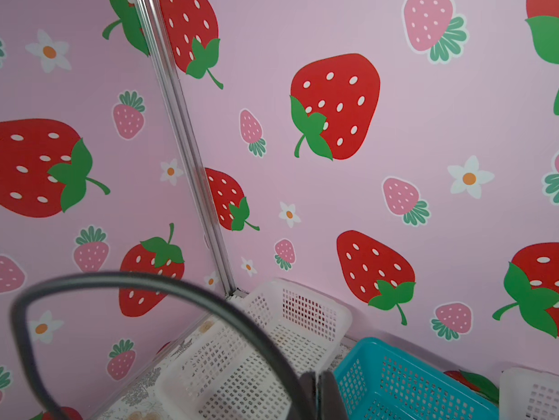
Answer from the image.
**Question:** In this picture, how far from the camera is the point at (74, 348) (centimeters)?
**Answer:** 70 centimeters

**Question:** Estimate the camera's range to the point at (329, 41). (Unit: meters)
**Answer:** 0.49 meters

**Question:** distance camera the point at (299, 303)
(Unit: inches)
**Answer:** 30 inches

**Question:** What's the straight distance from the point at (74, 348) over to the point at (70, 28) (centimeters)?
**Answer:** 59 centimeters

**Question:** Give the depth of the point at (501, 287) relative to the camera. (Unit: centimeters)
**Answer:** 46 centimeters

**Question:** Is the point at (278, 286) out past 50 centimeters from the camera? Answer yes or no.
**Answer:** yes

